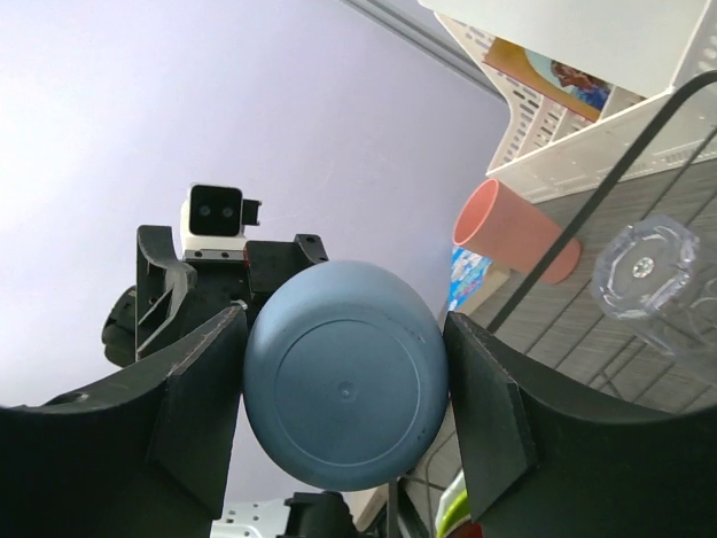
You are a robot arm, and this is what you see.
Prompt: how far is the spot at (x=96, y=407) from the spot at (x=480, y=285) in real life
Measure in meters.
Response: Looks like 0.630m.

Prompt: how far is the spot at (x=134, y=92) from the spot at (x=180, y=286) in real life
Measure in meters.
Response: Looks like 0.653m.

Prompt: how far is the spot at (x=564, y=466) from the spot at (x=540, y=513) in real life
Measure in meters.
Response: Looks like 0.016m.

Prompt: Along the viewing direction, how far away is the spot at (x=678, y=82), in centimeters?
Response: It's about 35.1cm away.

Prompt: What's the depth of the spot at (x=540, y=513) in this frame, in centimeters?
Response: It's roughly 7.3cm from the lens.

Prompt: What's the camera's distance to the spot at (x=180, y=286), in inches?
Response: Around 9.8in.

